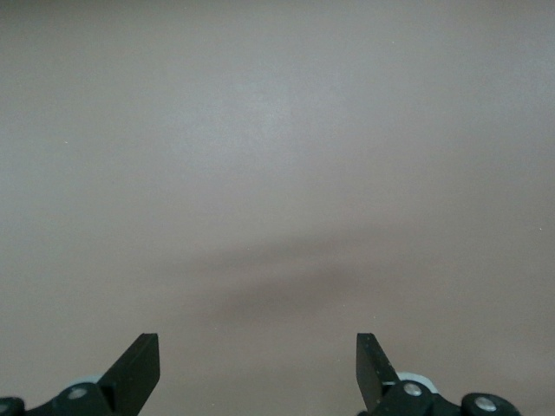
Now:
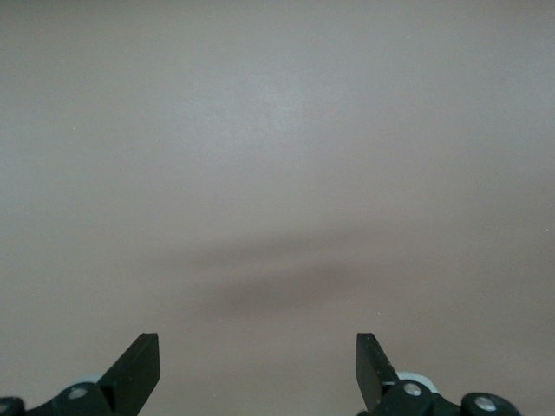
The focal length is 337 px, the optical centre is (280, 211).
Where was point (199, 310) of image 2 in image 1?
[197, 317]
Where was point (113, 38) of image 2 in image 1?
[104, 54]
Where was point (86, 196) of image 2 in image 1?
[83, 208]
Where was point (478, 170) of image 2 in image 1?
[468, 170]
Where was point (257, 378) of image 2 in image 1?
[256, 383]
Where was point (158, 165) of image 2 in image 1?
[151, 176]
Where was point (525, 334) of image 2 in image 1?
[524, 332]
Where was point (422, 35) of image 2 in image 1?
[407, 38]
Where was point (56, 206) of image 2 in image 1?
[54, 219]
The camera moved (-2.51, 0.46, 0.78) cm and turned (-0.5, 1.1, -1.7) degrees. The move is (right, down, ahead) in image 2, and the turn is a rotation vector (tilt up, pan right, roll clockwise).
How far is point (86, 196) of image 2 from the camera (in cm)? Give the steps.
Match in image 1: (83, 208)
Lens distortion: small
Corrected for the turn = (83, 208) rotated by (0.5, -1.1, 1.7) degrees = (74, 199)
Shift in x = 74 - 86 = -12 px
Pixels from centre = 74 - 280 = -206 px
Depth = (focal length * move right - pixels from centre * move ahead) / shift = (337 * (-2.51) - (-206) * 0.78) / (-12) = (-845.87 - (-160.68)) / (-12) = -685.19 / (-12) = 57.1 cm
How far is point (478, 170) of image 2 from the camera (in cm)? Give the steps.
Match in image 1: (468, 170)
Lens distortion: small
Corrected for the turn = (468, 170) rotated by (0.5, -1.1, 1.7) degrees = (461, 173)
Shift in x = 461 - 478 = -17 px
Pixels from centre = 461 - 280 = 181 px
Depth = (focal length * move right - pixels from centre * move ahead) / shift = (337 * (-2.51) - 181 * 0.78) / (-17) = (-845.87 - 141.18) / (-17) = -987.05 / (-17) = 58.1 cm
